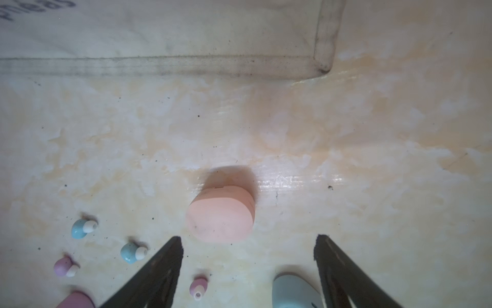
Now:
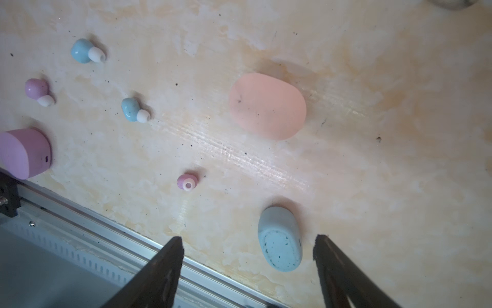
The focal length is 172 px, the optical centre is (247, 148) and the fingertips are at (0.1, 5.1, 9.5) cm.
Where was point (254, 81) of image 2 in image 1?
[198, 207]
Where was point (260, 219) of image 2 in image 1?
[273, 292]
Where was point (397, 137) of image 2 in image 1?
[345, 179]
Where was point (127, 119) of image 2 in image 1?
[129, 262]
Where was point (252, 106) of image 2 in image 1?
[206, 227]
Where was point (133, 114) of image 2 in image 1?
[131, 257]
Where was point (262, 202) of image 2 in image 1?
[267, 276]
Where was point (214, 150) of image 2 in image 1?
[206, 252]
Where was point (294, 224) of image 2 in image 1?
[303, 289]
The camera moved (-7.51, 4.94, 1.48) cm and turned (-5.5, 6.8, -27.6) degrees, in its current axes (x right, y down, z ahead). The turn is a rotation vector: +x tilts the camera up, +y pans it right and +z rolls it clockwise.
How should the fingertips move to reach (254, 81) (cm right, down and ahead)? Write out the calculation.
In image 1: (198, 207)
Lens distortion: small
Without the rotation = (198, 207) rotated by (5.5, -6.8, 27.6) degrees = (158, 157)
Shift in x = 158 − 254 = -96 px
Pixels from centre = 158 − 247 = -89 px
Depth = (focal length × move right − pixels from centre × move ahead) ÷ shift = (172 × (-7.51) − (-89) × 1.48) ÷ (-96) = (-1291.72 − (-131.72)) ÷ (-96) = -1160 ÷ (-96) = 12.1 cm
Right of the camera ≈ 0.5 cm
Down from the camera ≈ -4.4 cm
From the fingertips = (right, down, depth) − fingertips = (0.5, -4.4, 12.1) − (0.1, 5.1, 9.5) = (0.4, -9.5, 2.6) cm
If I closed now, would that point be between the fingertips? no
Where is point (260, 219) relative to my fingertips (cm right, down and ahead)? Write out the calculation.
In image 1: (273, 292)
Lens distortion: small
Without the rotation = (273, 292) rotated by (5.5, -6.8, 27.6) degrees = (190, 259)
Shift in x = 190 − 260 = -70 px
Pixels from centre = 190 − 247 = -57 px
Depth = (focal length × move right − pixels from centre × move ahead) ÷ shift = (172 × (-7.51) − (-57) × 1.48) ÷ (-70) = (-1291.72 − (-84.36)) ÷ (-70) = -1207.36 ÷ (-70) = 17.2 cm
Right of the camera ≈ 1.4 cm
Down from the camera ≈ 6.6 cm
From the fingertips = (right, down, depth) − fingertips = (1.4, 6.6, 17.2) − (0.1, 5.1, 9.5) = (1.3, 1.5, 7.7) cm
If I closed now, would that point be between the fingertips? no
